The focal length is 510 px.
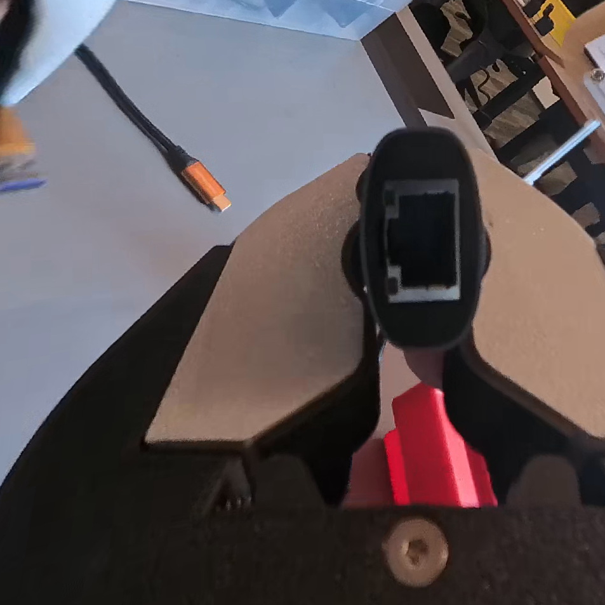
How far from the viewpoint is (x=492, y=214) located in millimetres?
95

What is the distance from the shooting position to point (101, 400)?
0.079 m

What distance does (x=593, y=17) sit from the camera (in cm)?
41.0

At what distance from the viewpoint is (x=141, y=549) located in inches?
2.56

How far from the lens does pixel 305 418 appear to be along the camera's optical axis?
72 mm

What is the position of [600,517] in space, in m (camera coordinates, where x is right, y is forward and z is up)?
(0.031, 0.052, -0.021)

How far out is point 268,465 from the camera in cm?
6.8

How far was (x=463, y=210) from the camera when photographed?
61mm

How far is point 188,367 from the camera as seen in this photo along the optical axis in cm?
8.1

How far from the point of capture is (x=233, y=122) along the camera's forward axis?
30.8 cm

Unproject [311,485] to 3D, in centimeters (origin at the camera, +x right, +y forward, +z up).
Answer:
(0.2, 6.5, -2.0)

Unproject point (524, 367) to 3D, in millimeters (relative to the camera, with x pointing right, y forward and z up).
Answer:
(32, 70, -9)
